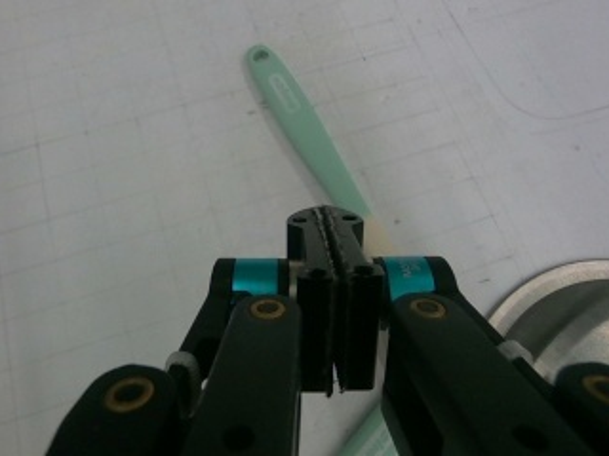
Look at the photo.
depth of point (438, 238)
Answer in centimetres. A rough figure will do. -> 19 cm
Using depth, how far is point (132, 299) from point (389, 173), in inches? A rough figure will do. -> 5 in
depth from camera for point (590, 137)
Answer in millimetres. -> 208 mm
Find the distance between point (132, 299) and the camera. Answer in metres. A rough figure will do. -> 0.17 m
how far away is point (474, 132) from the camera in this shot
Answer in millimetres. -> 205 mm
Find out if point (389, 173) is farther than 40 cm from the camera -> No
